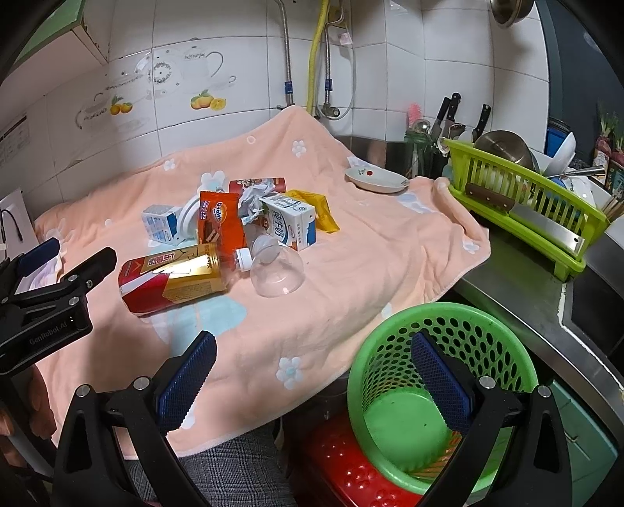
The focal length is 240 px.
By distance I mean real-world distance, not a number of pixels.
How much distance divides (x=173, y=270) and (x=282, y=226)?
18.5cm

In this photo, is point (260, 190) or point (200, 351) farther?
point (260, 190)

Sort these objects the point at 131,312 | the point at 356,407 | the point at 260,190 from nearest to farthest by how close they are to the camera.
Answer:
the point at 356,407, the point at 131,312, the point at 260,190

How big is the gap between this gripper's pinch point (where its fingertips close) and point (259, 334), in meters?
0.14

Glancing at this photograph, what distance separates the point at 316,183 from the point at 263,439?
0.55 m

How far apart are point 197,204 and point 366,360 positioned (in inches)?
13.86

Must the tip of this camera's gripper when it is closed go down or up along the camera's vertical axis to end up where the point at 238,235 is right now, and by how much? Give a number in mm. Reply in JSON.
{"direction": "up", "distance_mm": 76}

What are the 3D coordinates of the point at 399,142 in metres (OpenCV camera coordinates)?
(0.290, -0.404, 0.677)

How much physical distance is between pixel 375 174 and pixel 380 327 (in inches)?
21.08

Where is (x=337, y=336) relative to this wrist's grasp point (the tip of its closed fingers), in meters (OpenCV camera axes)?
(0.033, 0.055, 0.166)

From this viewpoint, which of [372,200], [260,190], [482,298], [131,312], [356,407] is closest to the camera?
[356,407]

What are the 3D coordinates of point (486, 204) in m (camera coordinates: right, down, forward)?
(0.383, -0.132, 0.407)

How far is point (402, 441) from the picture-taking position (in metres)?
0.34

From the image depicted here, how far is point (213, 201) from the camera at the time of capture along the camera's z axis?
30.8 centimetres

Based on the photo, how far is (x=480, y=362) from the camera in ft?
0.97

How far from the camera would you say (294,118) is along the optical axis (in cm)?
57.2

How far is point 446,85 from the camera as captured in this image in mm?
562

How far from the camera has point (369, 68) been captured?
571mm

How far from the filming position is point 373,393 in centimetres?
37.7

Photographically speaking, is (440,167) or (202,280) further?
(440,167)

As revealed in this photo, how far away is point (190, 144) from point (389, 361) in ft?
2.22

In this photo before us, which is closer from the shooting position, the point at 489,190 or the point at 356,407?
the point at 356,407

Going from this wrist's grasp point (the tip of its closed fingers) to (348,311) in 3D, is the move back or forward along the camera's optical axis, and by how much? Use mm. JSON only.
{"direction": "forward", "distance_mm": 162}

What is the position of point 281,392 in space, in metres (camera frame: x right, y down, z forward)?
(-0.035, 0.151, 0.256)

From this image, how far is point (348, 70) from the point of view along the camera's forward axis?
2.020ft

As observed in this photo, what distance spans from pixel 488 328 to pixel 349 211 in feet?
1.10

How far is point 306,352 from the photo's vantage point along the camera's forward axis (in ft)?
0.92
